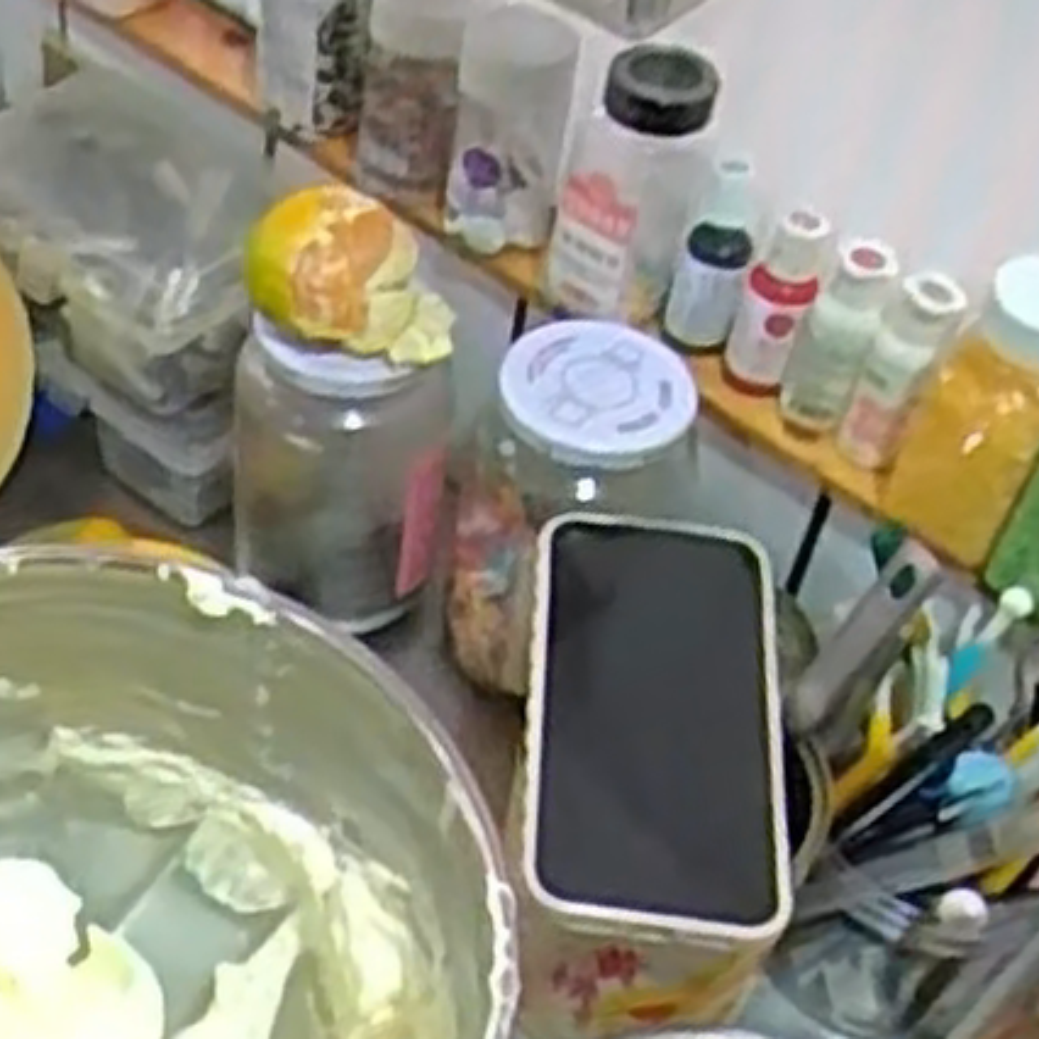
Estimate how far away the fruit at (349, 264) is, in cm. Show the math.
Opposite edges: (249, 300), (446, 301)
True size ≈ 7.4 cm
Apparent size = √((446 - 249)² + (301 - 300)²) = 197 px
Focal length ≈ 1790 px
Distance = focal length × true size / apparent size = 1790 × 7.4 / 197 = 67.2 cm
